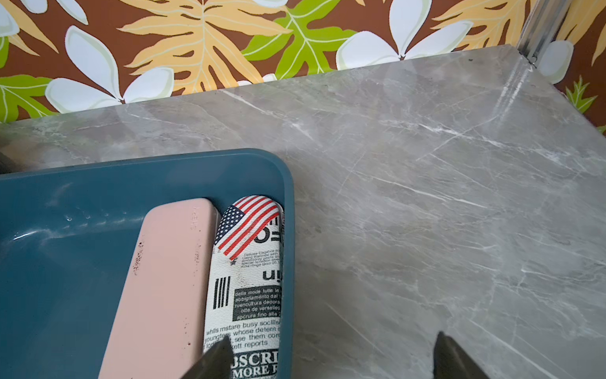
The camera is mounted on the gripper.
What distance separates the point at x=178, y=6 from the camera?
41 cm

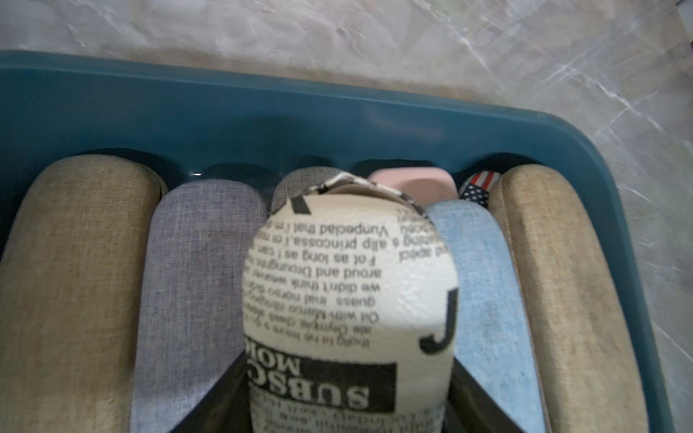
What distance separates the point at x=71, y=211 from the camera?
12 cm

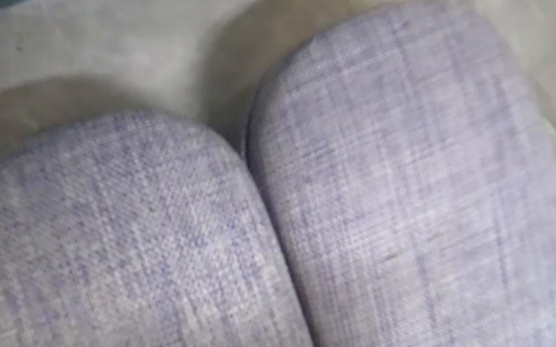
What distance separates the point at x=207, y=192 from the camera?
8 cm

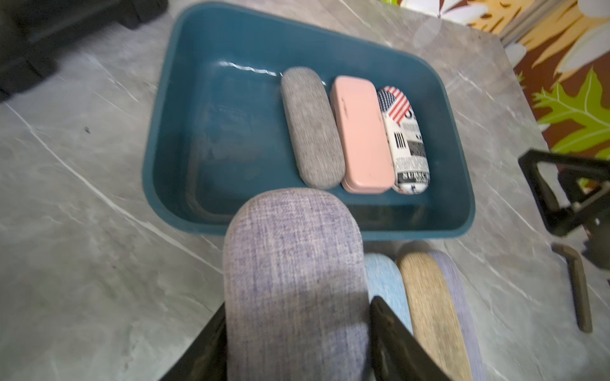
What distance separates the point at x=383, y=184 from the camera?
27 cm

